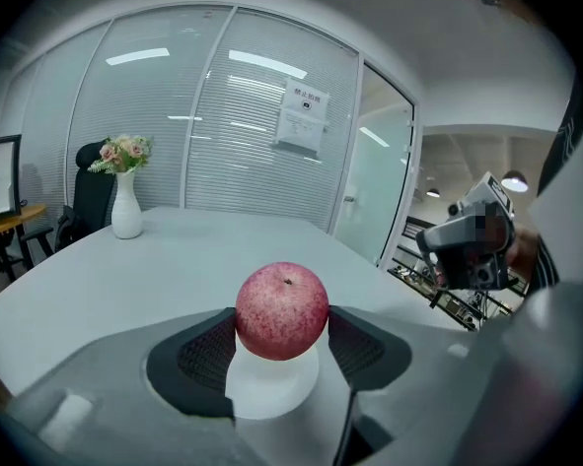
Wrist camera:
How far away does the surface at (181, 293) sit from the point where this was shot? Give it in cm. Leave out the unit. 21.7
What is the depth value of the surface at (221, 321)? Give it in cm. Leave out the unit. 6.8
Estimate the camera's range to the apple @ (280, 309). Give it in cm. Leave out the unit. 8.1
Distance from camera to the surface at (247, 156) minus distance to the surface at (255, 343): what is it? Give it in cm. Leave out the unit. 77.6
camera to the surface at (277, 204) distance pls
Give it in cm. Leave out the unit. 101.9
please estimate depth for the surface at (407, 203)
Give it in cm. Leave out the unit. 146.8
If I'm looking through this camera, how far away is the surface at (354, 328)? Give it in cm. Leave out the unit. 6.3
